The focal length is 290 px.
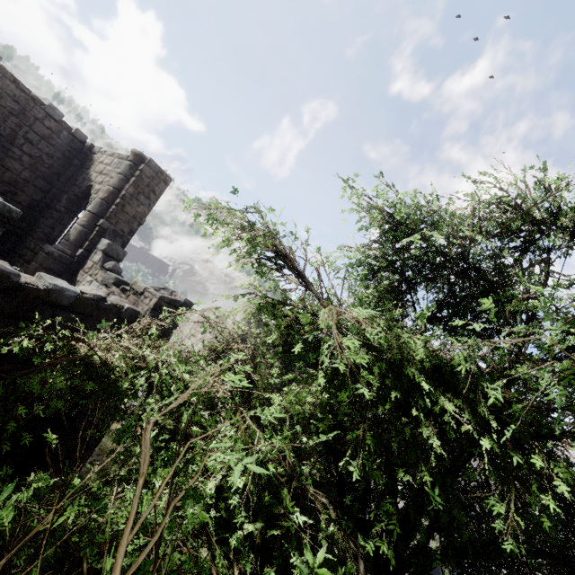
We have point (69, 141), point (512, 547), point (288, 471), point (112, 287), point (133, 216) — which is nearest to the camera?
point (512, 547)

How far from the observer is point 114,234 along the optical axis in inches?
443

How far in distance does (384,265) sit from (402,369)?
72.9 inches

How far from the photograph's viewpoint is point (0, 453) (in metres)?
6.80

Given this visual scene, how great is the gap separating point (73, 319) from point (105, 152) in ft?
32.2

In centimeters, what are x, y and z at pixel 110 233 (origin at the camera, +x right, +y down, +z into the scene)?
(-679, -208, 1101)

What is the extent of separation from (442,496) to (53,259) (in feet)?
41.0

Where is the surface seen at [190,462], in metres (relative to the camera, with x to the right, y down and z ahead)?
(-0.53, 0.95, 1.56)

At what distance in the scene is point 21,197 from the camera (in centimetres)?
1245

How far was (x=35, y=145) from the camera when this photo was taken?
12.2 metres

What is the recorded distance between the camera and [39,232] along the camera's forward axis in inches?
489

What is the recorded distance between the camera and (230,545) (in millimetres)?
3158

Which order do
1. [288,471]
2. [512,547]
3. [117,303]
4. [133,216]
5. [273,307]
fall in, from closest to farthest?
1. [512,547]
2. [273,307]
3. [288,471]
4. [117,303]
5. [133,216]

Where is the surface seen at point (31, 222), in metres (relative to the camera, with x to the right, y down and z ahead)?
(-11.36, -2.89, 12.77)

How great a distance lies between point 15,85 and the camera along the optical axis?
36.5 feet

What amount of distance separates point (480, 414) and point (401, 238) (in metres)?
2.15

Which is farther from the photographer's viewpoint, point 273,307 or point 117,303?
point 117,303

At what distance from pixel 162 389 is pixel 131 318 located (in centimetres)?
448

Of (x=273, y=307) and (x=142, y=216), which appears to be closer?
(x=273, y=307)

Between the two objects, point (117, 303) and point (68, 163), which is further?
point (68, 163)

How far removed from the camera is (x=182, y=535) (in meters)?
2.28

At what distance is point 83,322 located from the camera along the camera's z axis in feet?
23.6

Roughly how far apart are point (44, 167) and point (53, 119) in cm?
208
